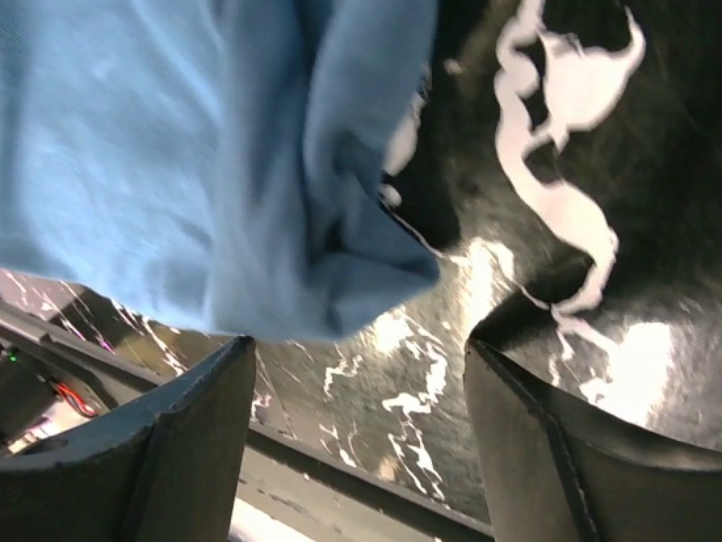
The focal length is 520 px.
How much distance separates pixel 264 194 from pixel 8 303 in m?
0.416

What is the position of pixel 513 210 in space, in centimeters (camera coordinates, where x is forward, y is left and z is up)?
(11.2, -3.3, 1.3)

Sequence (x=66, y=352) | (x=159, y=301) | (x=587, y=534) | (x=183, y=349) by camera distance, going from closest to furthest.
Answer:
(x=587, y=534) < (x=159, y=301) < (x=183, y=349) < (x=66, y=352)

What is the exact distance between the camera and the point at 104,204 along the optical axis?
14.7 cm

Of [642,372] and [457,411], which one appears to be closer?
[642,372]

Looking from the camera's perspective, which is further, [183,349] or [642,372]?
[183,349]

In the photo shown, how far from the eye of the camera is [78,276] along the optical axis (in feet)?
0.587

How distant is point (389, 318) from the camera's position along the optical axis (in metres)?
0.161

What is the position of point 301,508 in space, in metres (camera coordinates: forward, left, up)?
(0.347, 0.041, -0.163)

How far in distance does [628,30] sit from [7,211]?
6.97 inches

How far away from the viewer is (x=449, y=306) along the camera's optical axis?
143 mm

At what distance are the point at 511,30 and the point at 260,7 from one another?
0.043m

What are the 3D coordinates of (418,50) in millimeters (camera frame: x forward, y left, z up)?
(88, -10, 37)

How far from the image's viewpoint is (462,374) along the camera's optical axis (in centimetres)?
16.1

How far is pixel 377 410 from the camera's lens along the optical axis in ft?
0.676

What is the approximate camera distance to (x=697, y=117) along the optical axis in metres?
0.083

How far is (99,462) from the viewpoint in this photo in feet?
0.208

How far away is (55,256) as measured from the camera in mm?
174

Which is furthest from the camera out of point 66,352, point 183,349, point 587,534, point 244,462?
point 66,352

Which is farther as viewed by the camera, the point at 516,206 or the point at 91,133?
the point at 91,133

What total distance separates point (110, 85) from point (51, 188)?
0.157 ft

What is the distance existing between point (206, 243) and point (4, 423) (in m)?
0.414
